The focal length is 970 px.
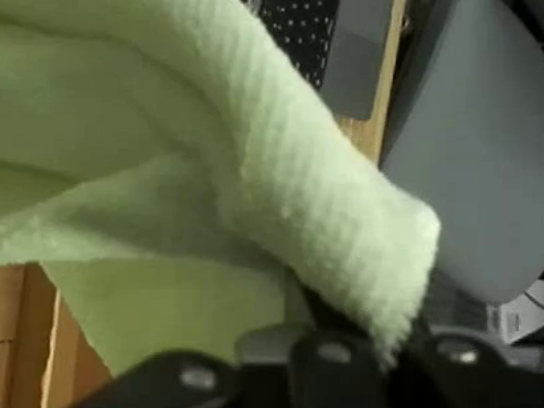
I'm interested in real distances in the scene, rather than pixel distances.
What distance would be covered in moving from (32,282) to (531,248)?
1.160 m

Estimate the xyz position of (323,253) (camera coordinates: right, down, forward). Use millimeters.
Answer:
(7, 7, 146)

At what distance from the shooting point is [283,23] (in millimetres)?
1038

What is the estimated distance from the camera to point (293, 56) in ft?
3.464

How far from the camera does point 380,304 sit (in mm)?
144

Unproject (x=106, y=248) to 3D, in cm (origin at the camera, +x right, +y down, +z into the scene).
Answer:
(-3.0, 0.8, 17.2)

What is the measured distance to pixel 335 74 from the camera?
43.50 inches

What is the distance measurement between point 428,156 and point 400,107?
3.69 inches

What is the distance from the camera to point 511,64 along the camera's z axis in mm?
1698

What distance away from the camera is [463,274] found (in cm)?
168.3

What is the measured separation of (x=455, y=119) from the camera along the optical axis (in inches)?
62.88

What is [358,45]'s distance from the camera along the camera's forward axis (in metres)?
1.128

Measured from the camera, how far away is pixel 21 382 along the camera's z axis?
858 millimetres

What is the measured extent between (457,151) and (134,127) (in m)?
1.473

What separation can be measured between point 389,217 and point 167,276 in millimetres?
43

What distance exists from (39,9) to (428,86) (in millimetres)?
1393

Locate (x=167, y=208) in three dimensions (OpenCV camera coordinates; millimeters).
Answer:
(-18, 1, 164)
